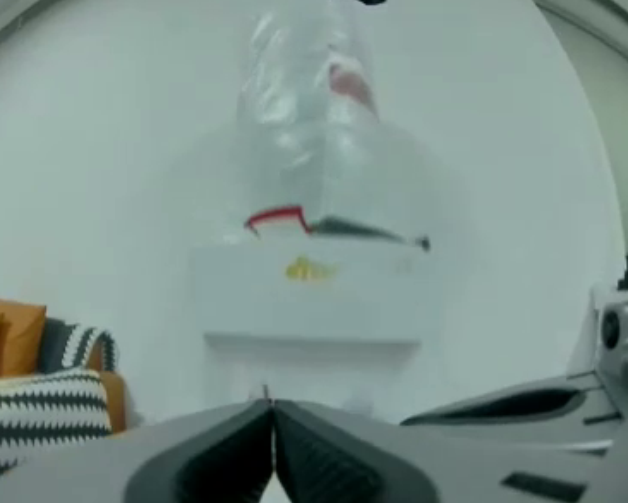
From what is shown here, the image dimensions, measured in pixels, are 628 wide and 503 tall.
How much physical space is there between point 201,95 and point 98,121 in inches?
17.20

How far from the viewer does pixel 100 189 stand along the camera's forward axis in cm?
67.8

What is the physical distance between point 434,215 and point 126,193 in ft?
2.902

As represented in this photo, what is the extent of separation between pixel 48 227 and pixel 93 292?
36.8 centimetres

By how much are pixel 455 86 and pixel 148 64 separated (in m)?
1.067

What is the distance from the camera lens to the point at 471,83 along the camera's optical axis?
0.706 meters

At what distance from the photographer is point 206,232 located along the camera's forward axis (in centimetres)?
64.8

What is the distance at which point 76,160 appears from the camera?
2.296 feet

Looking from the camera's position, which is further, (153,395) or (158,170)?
(158,170)

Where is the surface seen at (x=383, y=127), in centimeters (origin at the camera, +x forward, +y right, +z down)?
(67.1, 19.1, -33.4)

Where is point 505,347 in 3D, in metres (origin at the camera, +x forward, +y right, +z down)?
(0.571, 0.499, 0.233)

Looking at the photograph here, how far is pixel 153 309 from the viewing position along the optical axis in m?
0.608

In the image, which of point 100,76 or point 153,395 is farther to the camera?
point 100,76

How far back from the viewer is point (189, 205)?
66.0 cm

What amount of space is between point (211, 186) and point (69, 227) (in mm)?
562

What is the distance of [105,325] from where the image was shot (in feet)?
1.981

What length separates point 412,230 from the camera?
0.619 meters

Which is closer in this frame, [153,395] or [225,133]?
[153,395]

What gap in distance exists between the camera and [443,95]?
2.279ft

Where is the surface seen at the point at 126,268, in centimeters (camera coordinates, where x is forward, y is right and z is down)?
(63.0, -54.2, 4.2)

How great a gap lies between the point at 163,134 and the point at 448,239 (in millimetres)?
870
